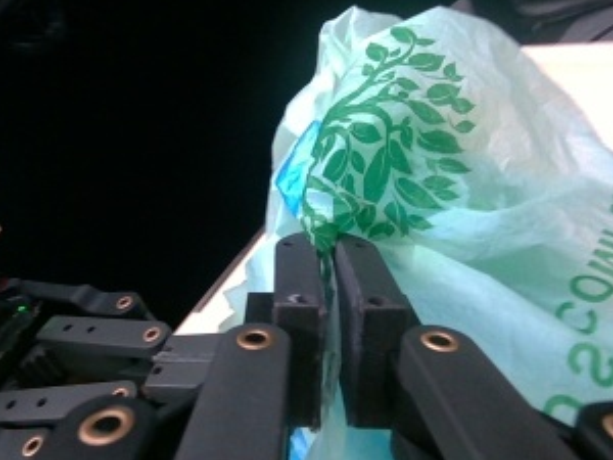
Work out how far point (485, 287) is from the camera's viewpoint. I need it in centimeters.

Roughly 11.9 centimeters.

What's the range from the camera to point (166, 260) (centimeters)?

Roughly 105.8 centimeters.

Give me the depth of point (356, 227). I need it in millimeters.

Roughly 130 millimeters.

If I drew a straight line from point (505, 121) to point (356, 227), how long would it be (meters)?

Roughly 0.071 meters.

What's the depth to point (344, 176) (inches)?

Roughly 5.0 inches.

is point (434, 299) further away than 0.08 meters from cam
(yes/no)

Yes.

